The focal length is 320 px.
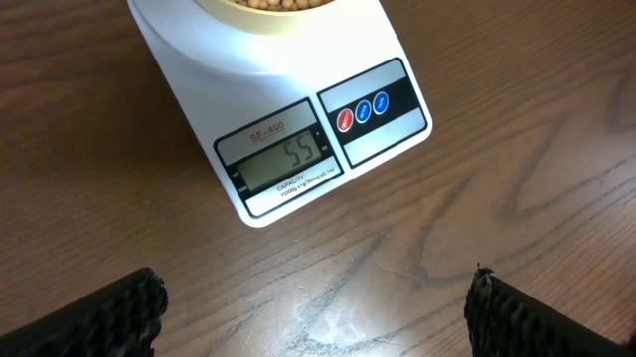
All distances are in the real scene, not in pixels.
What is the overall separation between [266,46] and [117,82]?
103 mm

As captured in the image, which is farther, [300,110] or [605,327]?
[605,327]

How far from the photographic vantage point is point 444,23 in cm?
26.0

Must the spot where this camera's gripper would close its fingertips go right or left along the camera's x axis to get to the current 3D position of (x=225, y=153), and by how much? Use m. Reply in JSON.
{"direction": "left", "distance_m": 0.057}

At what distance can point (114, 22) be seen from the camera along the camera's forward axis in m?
0.207

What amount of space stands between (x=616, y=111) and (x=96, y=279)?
1.438 feet

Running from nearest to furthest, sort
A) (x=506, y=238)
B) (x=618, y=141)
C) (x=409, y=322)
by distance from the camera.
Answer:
1. (x=409, y=322)
2. (x=506, y=238)
3. (x=618, y=141)

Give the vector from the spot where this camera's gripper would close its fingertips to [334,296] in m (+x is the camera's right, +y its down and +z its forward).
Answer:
(0.010, 0.049, 0.131)

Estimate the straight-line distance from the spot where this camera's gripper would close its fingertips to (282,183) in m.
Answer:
0.118

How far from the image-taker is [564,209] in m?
0.274

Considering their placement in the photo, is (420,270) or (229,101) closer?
(229,101)

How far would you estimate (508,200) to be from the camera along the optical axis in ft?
0.861

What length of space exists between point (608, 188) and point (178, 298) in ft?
1.195

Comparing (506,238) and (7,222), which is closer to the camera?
(7,222)

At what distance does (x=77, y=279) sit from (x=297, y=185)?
0.475ft

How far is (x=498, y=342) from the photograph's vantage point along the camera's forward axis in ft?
0.278

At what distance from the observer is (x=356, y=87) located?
0.217 m

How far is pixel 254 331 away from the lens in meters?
0.213

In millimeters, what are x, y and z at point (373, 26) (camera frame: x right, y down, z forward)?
(36, -105, 221)

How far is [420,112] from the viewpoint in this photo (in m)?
0.231

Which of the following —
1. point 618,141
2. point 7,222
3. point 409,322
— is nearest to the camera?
point 7,222

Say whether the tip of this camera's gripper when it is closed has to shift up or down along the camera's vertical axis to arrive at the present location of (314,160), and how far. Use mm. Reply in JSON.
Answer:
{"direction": "up", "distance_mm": 46}

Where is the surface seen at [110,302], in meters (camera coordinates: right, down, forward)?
(-0.049, 0.029, 0.074)

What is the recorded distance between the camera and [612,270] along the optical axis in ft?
0.921

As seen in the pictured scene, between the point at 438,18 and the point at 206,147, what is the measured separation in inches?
8.23

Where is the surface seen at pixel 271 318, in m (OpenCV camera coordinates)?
(-0.033, 0.094, 0.216)

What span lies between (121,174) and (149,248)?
50 mm
